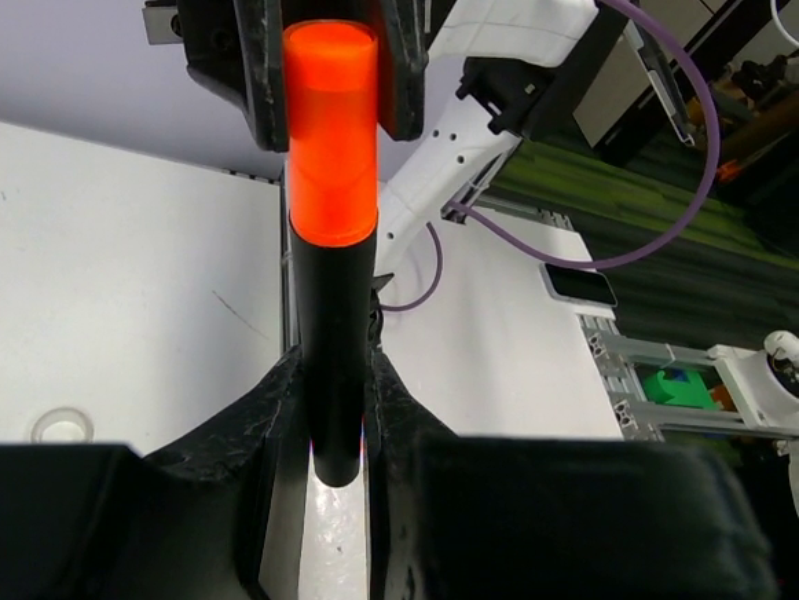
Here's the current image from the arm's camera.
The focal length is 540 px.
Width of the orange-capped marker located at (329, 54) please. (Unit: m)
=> 0.014 m
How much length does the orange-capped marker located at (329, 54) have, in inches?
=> 1.4 in
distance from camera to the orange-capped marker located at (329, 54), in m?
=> 0.078 m
